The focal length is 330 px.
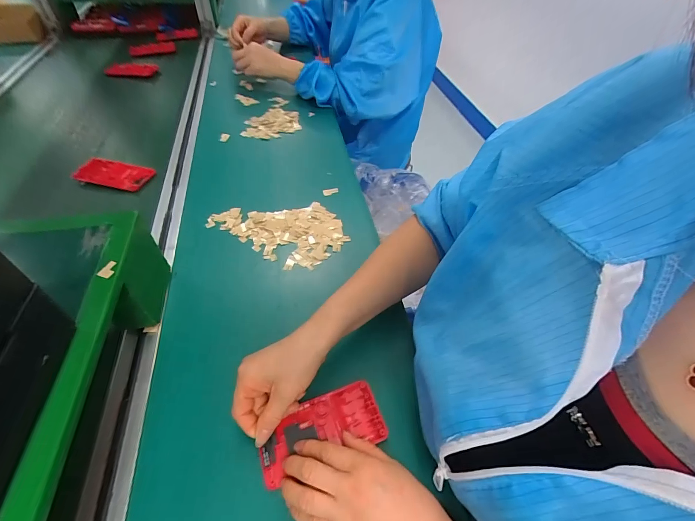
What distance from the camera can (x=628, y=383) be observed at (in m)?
0.17

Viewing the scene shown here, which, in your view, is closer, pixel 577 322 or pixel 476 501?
pixel 577 322

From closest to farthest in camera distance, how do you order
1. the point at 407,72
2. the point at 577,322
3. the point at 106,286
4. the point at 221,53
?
1. the point at 577,322
2. the point at 106,286
3. the point at 407,72
4. the point at 221,53

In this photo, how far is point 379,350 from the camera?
0.40 metres

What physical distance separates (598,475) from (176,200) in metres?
0.60

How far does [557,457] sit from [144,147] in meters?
1.30

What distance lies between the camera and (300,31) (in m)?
1.02

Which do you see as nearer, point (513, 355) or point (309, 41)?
point (513, 355)

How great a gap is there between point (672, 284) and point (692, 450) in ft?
0.24

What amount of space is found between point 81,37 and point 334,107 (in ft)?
3.03

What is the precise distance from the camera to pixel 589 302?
18.9cm

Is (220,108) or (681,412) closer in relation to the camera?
(681,412)

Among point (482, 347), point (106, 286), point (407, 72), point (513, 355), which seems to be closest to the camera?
point (513, 355)

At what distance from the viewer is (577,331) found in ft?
0.62

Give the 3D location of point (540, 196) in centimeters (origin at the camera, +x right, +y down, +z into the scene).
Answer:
(13.1, -4.3, 22.5)

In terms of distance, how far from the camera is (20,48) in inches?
38.36

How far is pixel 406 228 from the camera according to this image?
397 mm

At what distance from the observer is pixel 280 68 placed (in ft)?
2.54

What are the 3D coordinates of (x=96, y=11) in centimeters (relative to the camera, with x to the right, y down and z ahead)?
(-83.6, -83.2, 109.9)

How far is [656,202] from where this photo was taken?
16.4 centimetres

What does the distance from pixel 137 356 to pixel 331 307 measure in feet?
0.78

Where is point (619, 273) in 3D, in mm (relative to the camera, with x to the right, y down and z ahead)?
(132, 6, 159)

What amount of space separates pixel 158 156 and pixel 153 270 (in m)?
0.91
